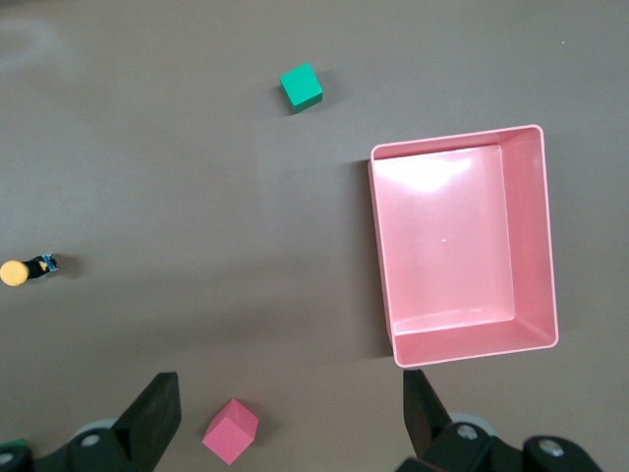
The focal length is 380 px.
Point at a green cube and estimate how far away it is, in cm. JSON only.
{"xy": [302, 87], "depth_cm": 56.8}
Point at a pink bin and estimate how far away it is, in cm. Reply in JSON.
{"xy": [461, 144], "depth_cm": 58.8}
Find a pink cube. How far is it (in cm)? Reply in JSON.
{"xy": [232, 431], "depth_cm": 59.6}
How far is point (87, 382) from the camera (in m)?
0.657
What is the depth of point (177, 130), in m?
0.620
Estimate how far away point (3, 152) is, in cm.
62.2
